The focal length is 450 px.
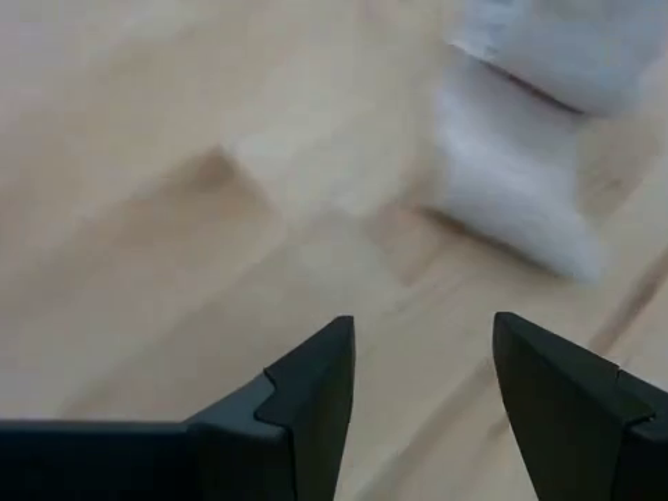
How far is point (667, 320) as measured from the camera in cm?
21.3

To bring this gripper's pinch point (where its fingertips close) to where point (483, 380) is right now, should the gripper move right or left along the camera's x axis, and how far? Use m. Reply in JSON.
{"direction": "right", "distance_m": 0.041}

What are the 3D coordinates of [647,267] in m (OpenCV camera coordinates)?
(0.161, 0.009, 0.216)

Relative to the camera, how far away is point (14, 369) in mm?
143

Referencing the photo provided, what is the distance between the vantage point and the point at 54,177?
0.156 m

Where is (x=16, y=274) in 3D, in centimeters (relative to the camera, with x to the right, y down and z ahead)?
(-9.8, 0.8, 14.8)

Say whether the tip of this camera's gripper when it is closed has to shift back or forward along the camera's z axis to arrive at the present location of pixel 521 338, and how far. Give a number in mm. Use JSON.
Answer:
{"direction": "back", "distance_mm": 23}

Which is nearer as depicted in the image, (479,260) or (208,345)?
(208,345)

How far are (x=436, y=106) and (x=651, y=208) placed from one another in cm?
13.3

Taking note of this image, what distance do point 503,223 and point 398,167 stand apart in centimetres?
5.2

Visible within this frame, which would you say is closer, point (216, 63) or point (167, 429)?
point (167, 429)

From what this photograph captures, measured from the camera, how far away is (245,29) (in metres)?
0.183

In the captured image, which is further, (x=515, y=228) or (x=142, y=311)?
(x=515, y=228)

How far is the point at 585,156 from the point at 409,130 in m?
0.098

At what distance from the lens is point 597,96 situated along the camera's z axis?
20.6 centimetres

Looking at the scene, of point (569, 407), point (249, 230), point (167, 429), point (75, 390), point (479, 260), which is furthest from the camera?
point (479, 260)

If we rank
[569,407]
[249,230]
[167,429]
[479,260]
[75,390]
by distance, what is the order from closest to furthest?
[167,429]
[569,407]
[75,390]
[249,230]
[479,260]

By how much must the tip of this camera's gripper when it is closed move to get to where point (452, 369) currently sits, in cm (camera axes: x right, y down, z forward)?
(2.7, 2.8, 7.1)

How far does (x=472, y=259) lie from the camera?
0.190m

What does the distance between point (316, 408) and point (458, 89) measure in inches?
7.07

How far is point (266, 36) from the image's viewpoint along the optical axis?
0.607 ft

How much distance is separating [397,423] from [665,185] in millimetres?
198

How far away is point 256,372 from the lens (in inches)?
6.30

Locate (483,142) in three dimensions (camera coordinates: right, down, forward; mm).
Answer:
(69, -50, 202)

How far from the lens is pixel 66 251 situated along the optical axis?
153mm

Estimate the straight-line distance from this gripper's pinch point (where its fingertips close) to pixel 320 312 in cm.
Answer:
6.7

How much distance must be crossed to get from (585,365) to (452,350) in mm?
111
